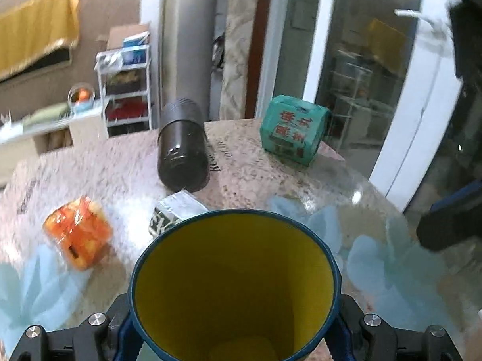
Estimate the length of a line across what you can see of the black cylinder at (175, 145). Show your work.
Real span ≈ 6.4 cm
Edges: (158, 145), (206, 145)
Span in pixels = 206 - 158 = 48 px
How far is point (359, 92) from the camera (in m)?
1.810
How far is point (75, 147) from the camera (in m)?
0.401
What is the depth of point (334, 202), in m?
0.342
